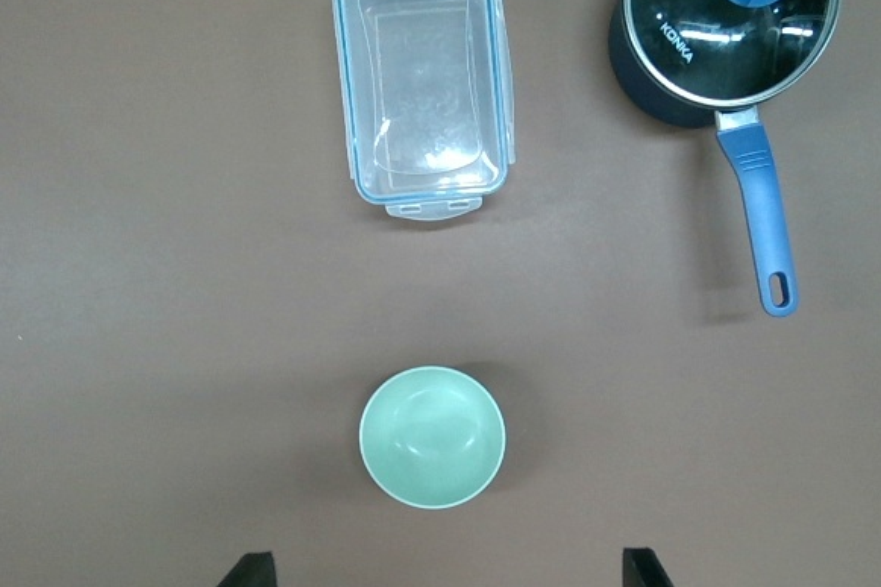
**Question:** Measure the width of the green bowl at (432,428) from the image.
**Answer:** Approximately 13.3 centimeters.

